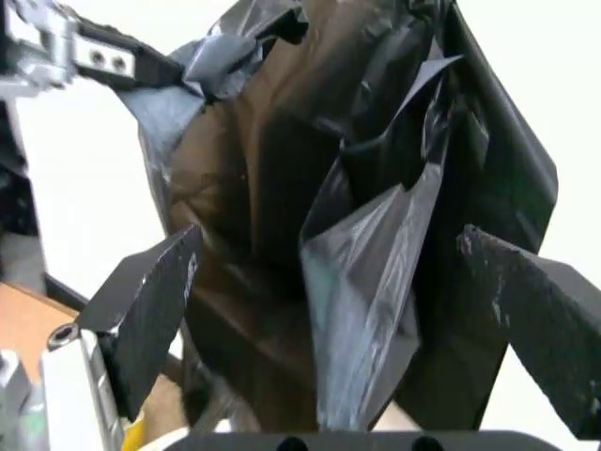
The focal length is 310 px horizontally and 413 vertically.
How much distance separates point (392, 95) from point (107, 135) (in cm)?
51.3

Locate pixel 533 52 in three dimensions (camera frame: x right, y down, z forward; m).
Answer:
(0.223, -0.124, 0.281)

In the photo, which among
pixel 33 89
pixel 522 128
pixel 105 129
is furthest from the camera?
pixel 105 129

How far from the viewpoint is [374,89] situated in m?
0.294

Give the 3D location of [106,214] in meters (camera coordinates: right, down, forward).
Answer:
(-0.386, -0.022, 0.618)

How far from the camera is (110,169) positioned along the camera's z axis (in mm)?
578

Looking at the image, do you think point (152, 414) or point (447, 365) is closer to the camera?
point (447, 365)

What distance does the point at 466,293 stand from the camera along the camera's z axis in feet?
1.049

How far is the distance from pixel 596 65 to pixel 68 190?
854mm

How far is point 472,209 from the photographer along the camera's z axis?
11.74 inches

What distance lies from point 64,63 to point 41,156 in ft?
2.263

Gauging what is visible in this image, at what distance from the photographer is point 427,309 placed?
0.347 m

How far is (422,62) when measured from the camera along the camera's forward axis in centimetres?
28.6

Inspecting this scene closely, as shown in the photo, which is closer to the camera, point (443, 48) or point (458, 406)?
point (443, 48)

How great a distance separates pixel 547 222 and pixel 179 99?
0.312 metres

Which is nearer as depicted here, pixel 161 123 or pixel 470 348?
pixel 161 123

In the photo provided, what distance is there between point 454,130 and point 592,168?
13.1cm

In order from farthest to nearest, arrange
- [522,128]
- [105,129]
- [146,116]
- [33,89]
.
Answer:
[105,129], [522,128], [146,116], [33,89]

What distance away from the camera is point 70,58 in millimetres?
144

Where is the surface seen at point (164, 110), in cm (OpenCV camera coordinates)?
(-8.1, -5.5, 18.8)

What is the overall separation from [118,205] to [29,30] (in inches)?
20.37

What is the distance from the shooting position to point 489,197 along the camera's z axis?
288 millimetres

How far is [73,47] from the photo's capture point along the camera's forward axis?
0.143m
